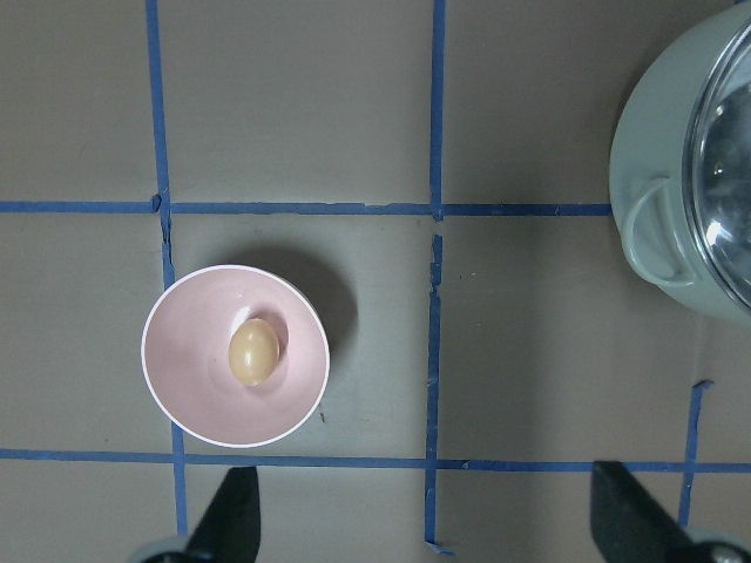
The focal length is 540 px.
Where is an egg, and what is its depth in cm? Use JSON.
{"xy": [254, 351], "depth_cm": 45.8}
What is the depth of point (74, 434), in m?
0.52
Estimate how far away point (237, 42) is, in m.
0.45
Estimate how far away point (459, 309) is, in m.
0.49
